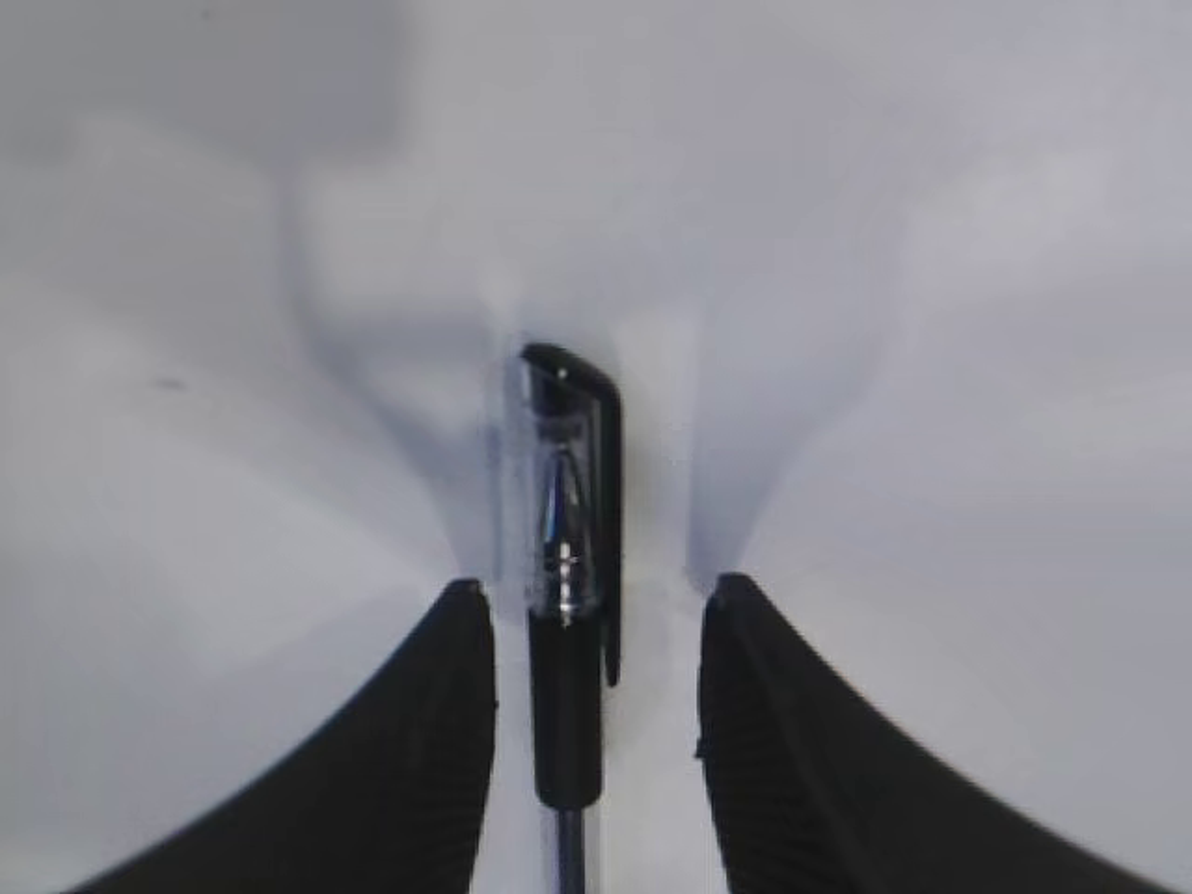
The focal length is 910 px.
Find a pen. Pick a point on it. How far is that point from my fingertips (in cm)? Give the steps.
Where the fingertips would meet: at (590, 602), depth ≈ 12.1 cm
Pen: at (572, 615), depth ≈ 12.5 cm
Ahead = object depth - fingertip depth = 12.5 - 12.1 = 0.4 cm
Right of the fingertips ≈ -0.3 cm
Down from the fingertips ≈ 0.3 cm
Total distance = √(ahead² + right² + down²) = √(0.4² + (-0.3)² + 0.3²) = 0.6 cm
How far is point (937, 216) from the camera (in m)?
0.114
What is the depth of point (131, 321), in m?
0.124
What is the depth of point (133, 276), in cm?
12.2
